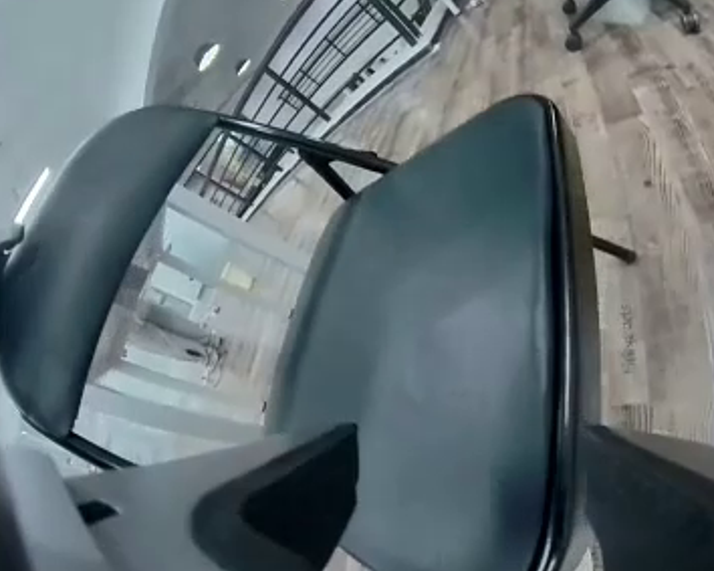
<question>Roughly how far is the spot at (458, 118) from the spot at (710, 434) in the actual scene?
Options: 2.24m | 1.31m</question>
<answer>1.31m</answer>
<question>At what distance from the camera does the spot at (587, 51) appear?
Options: 0.65m | 2.41m | 1.26m</question>
<answer>0.65m</answer>
<question>Tell me the distance between the camera and the spot at (710, 434).
Options: 0.20m | 0.36m | 0.67m | 0.11m</question>
<answer>0.20m</answer>
<question>Along the viewing direction, how far away is the spot at (674, 85)?
Options: 0.37m | 0.19m | 0.27m | 0.14m</question>
<answer>0.37m</answer>
<question>distance from camera to the spot at (668, 200)?
Options: 0.35m | 0.58m</question>
<answer>0.35m</answer>
<question>How far into the scene is the spot at (630, 23), counting from the camera?
Options: 0.89m | 0.53m | 1.47m</question>
<answer>0.53m</answer>
<question>From the camera's point of view, is the spot at (458, 118) or the spot at (587, 178) farther away?
Options: the spot at (587, 178) | the spot at (458, 118)</question>
<answer>the spot at (458, 118)</answer>
